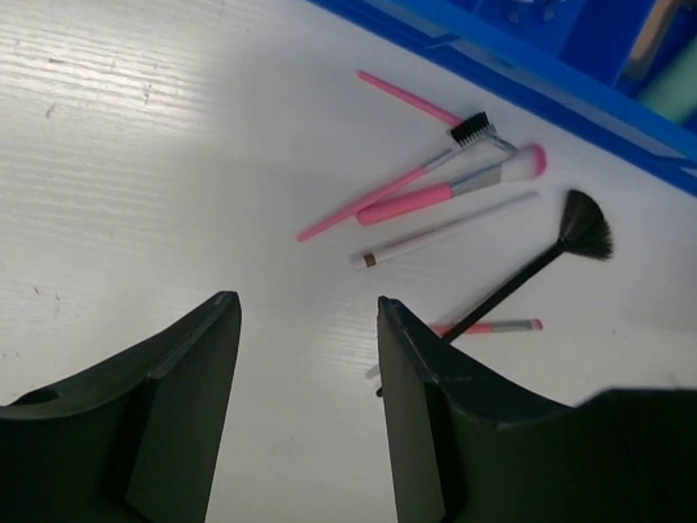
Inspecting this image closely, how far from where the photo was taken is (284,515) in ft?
1.194

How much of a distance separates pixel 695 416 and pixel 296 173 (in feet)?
0.894

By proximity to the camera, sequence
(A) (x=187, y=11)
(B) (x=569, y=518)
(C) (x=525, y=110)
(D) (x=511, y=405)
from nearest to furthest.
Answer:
(B) (x=569, y=518), (D) (x=511, y=405), (A) (x=187, y=11), (C) (x=525, y=110)

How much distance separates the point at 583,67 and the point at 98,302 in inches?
11.85

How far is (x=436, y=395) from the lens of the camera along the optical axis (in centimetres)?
7.8

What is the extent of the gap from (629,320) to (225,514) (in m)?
0.319

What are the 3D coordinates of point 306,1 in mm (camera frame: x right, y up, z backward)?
(-22, 138, -268)

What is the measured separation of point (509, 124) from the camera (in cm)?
31.5

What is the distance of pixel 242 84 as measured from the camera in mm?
273

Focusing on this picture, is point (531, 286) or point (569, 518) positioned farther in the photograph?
point (531, 286)

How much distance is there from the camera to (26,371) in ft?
0.958

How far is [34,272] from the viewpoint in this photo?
277 mm

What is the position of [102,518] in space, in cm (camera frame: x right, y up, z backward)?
(-3.2, -3.3, -6.6)

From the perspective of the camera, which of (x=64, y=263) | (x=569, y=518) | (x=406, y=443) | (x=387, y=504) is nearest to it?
(x=569, y=518)

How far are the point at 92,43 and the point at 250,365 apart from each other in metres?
0.202

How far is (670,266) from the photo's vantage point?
0.375 m

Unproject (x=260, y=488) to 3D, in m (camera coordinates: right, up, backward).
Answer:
(-0.060, -0.156, -0.352)

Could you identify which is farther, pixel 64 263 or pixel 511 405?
pixel 64 263

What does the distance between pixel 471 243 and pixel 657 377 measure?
200mm

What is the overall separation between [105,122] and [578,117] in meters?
0.269

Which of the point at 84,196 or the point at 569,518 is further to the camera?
the point at 84,196

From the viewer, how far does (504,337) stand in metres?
0.361

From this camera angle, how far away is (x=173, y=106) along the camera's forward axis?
268 mm
